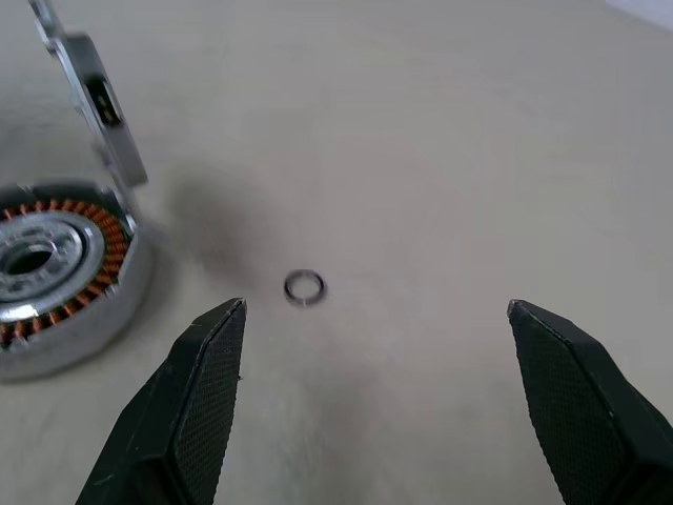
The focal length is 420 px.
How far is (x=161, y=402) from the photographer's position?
0.07 metres

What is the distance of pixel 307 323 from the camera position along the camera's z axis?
181 mm

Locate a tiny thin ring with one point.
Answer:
(303, 286)

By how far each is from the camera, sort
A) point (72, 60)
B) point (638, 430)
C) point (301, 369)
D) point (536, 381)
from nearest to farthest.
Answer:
point (638, 430) → point (536, 381) → point (72, 60) → point (301, 369)

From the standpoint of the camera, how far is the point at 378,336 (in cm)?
17.6

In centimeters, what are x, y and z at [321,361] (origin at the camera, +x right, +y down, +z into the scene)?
(-0.5, 4.5, 16.7)

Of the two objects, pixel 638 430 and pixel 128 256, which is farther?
pixel 128 256

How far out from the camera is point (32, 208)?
0.19 m

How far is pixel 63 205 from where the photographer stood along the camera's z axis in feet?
0.62

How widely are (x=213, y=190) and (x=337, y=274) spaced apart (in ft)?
0.30

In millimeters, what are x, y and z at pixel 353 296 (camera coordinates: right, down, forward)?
(9, 21, 193)

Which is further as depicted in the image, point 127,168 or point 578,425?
point 127,168

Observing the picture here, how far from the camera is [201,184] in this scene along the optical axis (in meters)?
0.24

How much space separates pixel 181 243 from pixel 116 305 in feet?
0.17

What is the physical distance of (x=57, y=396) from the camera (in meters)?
0.15

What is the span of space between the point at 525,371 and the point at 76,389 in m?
0.16

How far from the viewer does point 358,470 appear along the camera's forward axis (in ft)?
0.46

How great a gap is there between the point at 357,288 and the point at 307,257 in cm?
3.0
